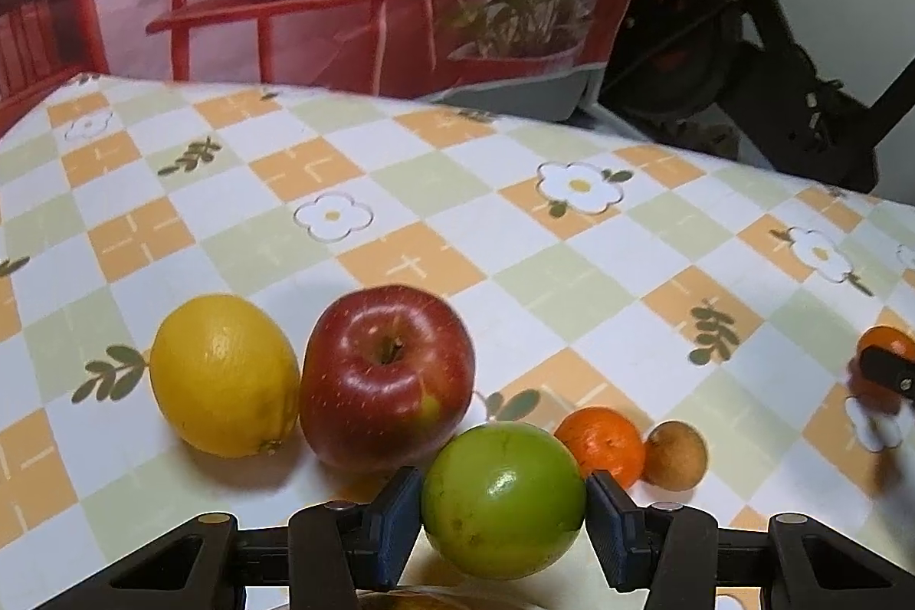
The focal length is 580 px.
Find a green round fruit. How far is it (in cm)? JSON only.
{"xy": [503, 503], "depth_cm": 13.3}
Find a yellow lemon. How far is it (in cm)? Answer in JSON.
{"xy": [226, 376], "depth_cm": 17.8}
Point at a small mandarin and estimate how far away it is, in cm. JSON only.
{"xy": [601, 441], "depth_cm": 21.0}
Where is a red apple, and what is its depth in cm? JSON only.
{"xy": [387, 376], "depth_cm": 18.0}
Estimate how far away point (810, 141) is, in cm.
98.3
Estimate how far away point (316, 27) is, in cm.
71.5
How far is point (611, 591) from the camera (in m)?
0.199
